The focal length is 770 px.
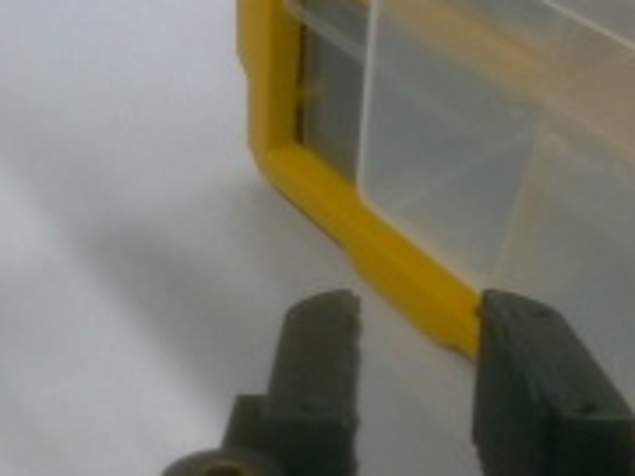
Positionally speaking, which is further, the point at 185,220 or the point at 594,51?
the point at 185,220

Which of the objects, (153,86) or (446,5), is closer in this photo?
(446,5)

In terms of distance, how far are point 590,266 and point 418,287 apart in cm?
7.4

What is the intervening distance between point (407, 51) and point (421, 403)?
122 millimetres

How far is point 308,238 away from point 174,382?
0.092m

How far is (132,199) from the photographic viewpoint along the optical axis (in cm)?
34.3

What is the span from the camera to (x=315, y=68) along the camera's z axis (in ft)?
1.012

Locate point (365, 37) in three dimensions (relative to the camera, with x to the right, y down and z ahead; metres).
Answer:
(0.017, -0.068, 0.266)

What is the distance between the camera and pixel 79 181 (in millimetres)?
349

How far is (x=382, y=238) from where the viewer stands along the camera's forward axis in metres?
0.300

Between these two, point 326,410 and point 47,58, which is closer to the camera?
point 326,410

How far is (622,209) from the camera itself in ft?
0.694

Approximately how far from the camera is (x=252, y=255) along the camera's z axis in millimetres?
322

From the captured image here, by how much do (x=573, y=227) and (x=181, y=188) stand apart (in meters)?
0.185

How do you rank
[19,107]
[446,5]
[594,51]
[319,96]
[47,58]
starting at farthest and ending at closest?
1. [47,58]
2. [19,107]
3. [319,96]
4. [446,5]
5. [594,51]

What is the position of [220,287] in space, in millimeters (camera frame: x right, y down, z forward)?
(-38, 20, 308)

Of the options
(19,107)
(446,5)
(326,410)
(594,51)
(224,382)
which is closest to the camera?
(326,410)

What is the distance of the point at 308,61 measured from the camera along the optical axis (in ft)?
1.022

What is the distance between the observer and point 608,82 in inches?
8.08

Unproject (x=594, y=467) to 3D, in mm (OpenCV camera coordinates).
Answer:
(28, 23, 74)

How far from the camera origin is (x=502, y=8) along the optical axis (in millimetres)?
224

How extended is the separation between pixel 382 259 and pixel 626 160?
0.366 ft
